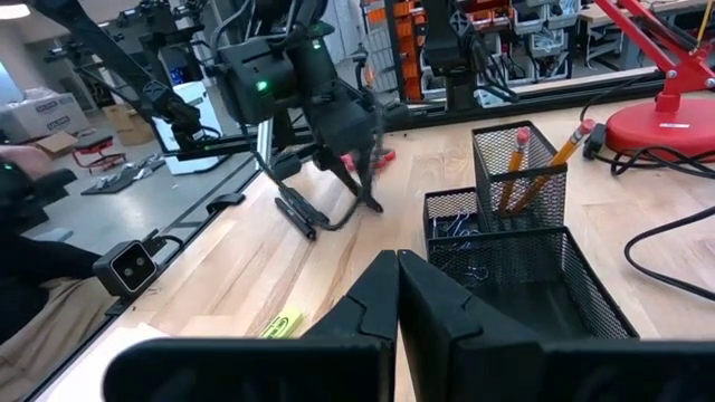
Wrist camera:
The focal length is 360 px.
In this picture, how far from the camera is the point at (632, 237)?
Options: 12.5 inches | 23.0 inches | 42.3 inches
Answer: 12.5 inches
Camera distance of the point at (211, 132)?
Options: 33.7 inches | 212.5 inches | 62.2 inches | 115.0 inches
Answer: 33.7 inches
Looking from the camera, how much further away is the point at (297, 293) than the point at (572, 274)?
Options: 2.2 inches | 3.4 inches
Answer: 3.4 inches
What's the z-distance of the point at (584, 246) from the camera?
Options: 12.7 inches | 19.6 inches
Answer: 12.7 inches
Guess how far the point at (439, 217) is from the lens.
Options: 14.5 inches | 22.4 inches
Answer: 14.5 inches
Please report the distance between the lens and the point at (298, 307).
Options: 28.5 inches | 13.1 inches
Answer: 13.1 inches
